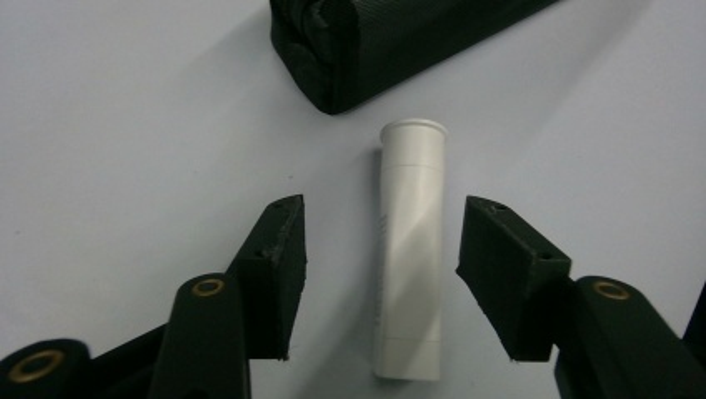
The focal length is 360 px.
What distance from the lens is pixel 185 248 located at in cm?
14.1

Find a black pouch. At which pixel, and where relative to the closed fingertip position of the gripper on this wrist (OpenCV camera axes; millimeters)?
(392, 40), offset (4, -65, 17)

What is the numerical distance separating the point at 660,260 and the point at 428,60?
0.130 m

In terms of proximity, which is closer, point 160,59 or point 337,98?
point 337,98

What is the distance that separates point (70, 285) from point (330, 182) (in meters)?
0.105

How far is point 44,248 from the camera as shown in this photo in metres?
0.137

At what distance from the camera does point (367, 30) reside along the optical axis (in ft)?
0.384

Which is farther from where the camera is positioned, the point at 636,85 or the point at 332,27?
the point at 636,85

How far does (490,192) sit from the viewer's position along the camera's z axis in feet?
0.513

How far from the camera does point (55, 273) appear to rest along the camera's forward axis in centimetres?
13.5

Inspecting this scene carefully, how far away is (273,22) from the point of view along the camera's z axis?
0.463 feet

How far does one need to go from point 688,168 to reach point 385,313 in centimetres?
15.9

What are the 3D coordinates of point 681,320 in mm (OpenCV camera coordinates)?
(131, 48, 143)

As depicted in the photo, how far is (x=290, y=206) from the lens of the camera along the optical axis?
0.096 m

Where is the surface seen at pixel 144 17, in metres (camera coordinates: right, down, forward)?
(-0.103, -0.090, 0.177)

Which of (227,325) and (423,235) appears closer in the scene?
(227,325)

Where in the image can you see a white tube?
(412, 250)

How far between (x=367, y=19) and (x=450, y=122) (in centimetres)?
6.9

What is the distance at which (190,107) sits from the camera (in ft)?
0.525
